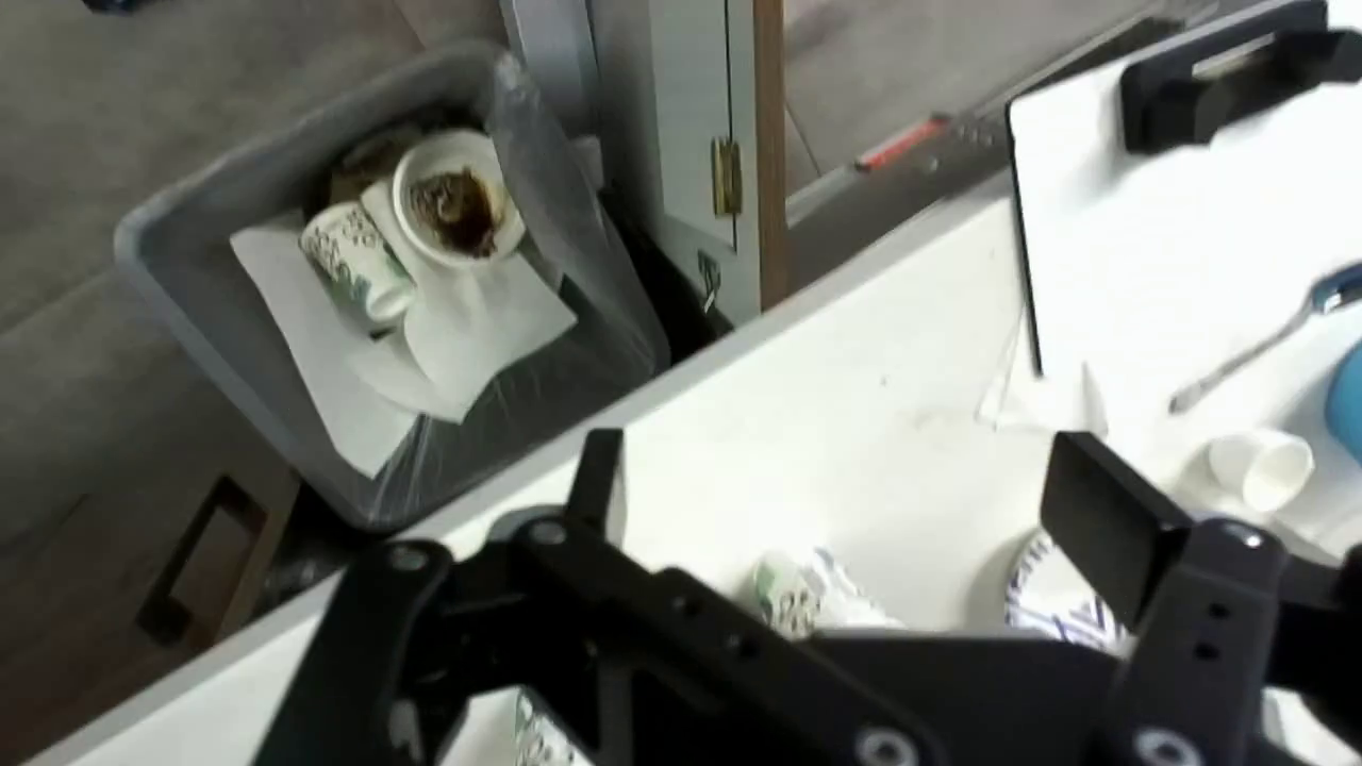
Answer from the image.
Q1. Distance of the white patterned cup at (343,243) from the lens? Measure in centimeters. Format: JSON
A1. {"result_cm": 86}

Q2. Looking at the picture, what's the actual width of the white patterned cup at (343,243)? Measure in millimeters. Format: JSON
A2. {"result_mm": 76}

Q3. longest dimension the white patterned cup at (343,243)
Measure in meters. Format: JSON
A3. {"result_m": 0.14}

